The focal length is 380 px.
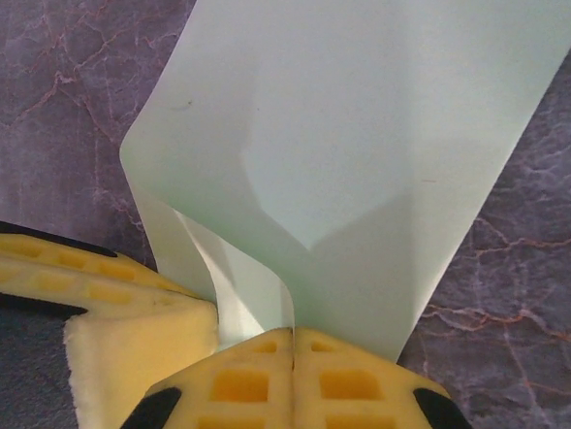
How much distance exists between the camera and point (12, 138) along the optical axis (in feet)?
0.545

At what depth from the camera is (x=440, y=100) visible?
8.0cm

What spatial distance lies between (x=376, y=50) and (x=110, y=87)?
9.6 centimetres

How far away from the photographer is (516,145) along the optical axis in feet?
0.240

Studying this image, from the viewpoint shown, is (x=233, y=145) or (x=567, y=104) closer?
(x=567, y=104)

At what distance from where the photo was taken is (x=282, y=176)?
0.099 metres

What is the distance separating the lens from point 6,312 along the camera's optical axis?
69mm

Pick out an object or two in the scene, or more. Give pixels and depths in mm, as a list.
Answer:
- paper (370, 121): 88 mm

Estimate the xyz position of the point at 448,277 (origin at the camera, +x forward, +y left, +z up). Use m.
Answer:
(0.079, -0.034, -0.013)

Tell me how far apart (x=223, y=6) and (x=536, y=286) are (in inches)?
4.24

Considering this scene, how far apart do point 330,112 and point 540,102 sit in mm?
44

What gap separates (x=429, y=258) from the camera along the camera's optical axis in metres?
0.081

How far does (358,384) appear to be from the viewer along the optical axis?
72mm

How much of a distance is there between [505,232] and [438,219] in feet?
0.042

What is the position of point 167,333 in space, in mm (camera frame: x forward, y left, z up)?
(89, 27, -27)

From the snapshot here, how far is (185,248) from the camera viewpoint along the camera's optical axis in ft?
0.370

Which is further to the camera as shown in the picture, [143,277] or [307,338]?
[143,277]

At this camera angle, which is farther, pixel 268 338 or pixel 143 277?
pixel 143 277
